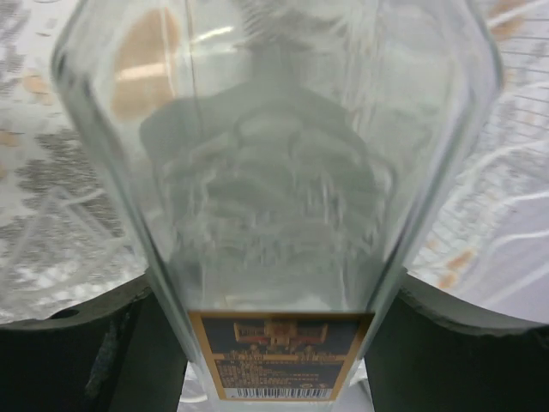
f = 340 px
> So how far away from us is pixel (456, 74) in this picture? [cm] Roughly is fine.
Close to 31 cm.
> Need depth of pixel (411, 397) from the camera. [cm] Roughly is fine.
Roughly 8 cm.
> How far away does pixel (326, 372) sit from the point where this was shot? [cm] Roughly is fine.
It's 10 cm away.
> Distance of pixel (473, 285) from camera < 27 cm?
Nope
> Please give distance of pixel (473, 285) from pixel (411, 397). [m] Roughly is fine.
Somewhere around 0.46 m.
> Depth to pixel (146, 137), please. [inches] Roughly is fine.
The camera is 10 in from pixel (146, 137).
